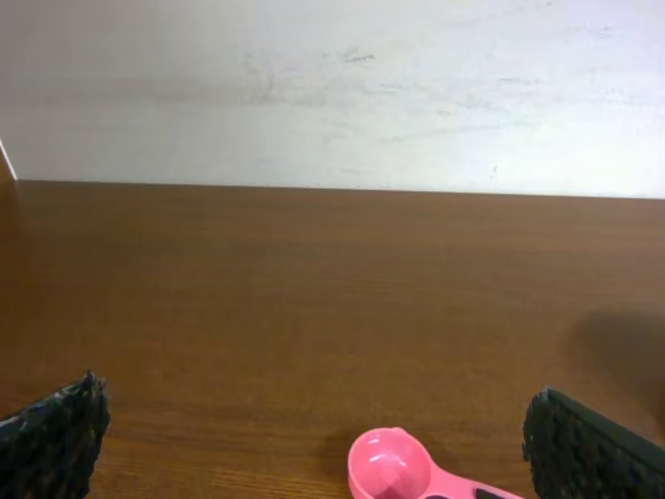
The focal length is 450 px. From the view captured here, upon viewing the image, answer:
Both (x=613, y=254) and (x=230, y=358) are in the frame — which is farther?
(x=613, y=254)

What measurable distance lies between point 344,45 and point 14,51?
17.00 inches

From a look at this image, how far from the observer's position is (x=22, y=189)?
635 mm

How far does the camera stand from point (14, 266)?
0.457m

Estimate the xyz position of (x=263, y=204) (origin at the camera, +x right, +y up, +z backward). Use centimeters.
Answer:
(-8.9, 5.8, -58.3)

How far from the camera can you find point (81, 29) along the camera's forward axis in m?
0.553

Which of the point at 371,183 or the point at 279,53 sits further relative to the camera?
the point at 371,183

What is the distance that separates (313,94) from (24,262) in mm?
381

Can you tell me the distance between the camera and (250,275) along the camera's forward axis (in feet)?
1.451

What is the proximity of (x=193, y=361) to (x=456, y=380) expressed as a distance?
19.6cm

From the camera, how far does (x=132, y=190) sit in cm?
62.7

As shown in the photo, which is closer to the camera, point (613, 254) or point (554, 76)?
point (613, 254)

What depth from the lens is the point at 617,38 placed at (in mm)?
506

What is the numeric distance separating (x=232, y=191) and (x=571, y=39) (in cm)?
45.3

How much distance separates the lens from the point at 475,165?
0.594 metres

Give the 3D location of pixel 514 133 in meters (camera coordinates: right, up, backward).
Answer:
(0.229, 0.146, -0.569)

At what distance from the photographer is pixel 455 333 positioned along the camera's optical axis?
1.209 ft

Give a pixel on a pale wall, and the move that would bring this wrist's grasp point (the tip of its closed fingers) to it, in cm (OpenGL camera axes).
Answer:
(363, 83), offset (4.1, 23.8, -46.1)
